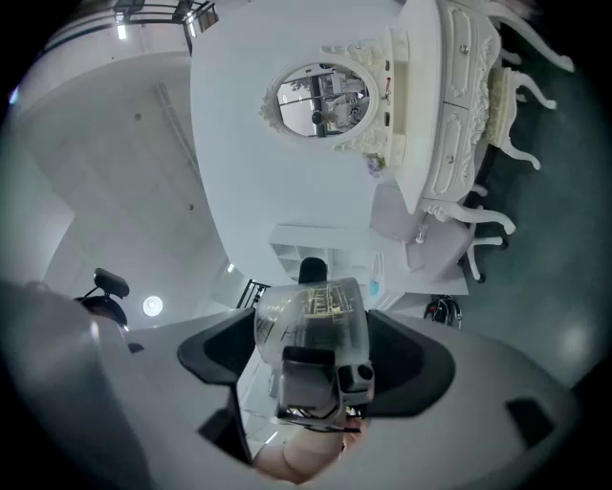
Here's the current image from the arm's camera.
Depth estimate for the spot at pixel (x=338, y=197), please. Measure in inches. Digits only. 44.6
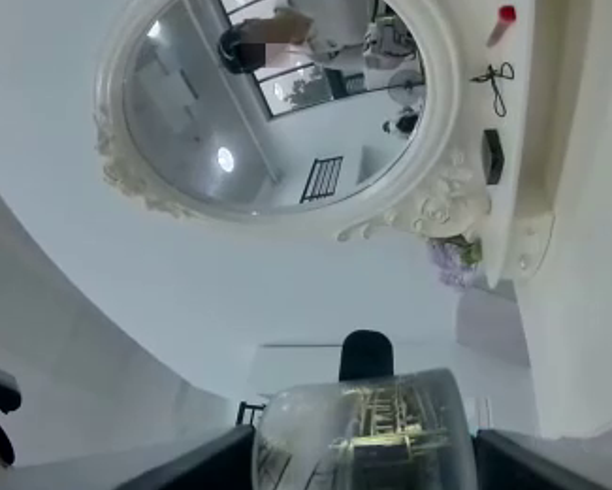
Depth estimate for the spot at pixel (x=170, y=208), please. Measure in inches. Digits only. 25.4
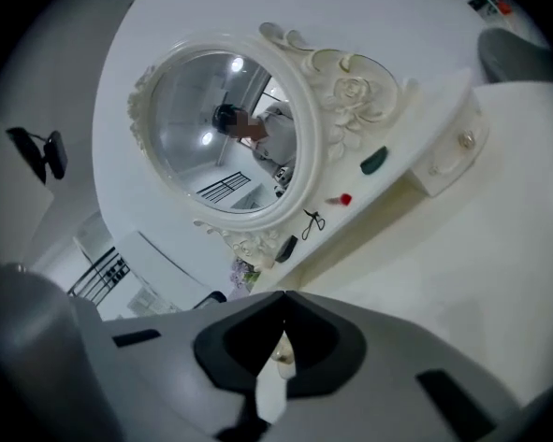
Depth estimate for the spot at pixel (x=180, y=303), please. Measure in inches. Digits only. 32.1
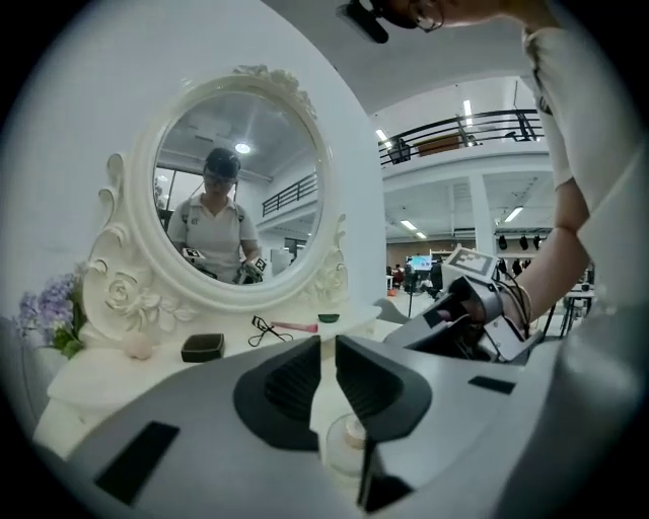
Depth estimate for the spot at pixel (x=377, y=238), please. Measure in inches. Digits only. 31.4
